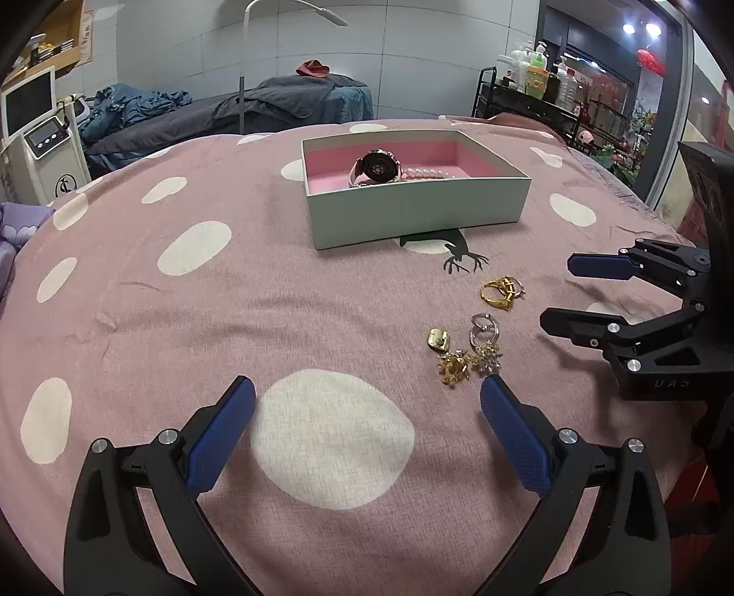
1. Is point (182, 404) out past 5 cm from the camera?
(a) No
(b) Yes
(b) Yes
2. point (517, 512) vs point (448, 338), which is further away
(a) point (517, 512)
(b) point (448, 338)
(b) point (448, 338)
3. the camera and point (535, 355) less than 20 cm apart?
(a) No
(b) Yes
(b) Yes
4. Next, the distance between point (182, 404) and point (535, 355).
(a) 41.5 cm
(b) 19.7 cm
(b) 19.7 cm
5. Estimate the true distance between point (448, 338) and point (429, 298).
(a) 6.6 cm
(b) 3.4 cm
(c) 12.7 cm
(d) 1.8 cm
(b) 3.4 cm
6. How much distance separates the camera from point (429, 298)?
(a) 28.4 cm
(b) 18.1 cm
(b) 18.1 cm
7. Give the depth of point (394, 217) relative to the camera.
(a) 45.4 cm
(b) 21.4 cm
(b) 21.4 cm
8. How far is point (517, 512) from point (394, 217)?
(a) 12.5 cm
(b) 35.0 cm
(c) 20.9 cm
(c) 20.9 cm
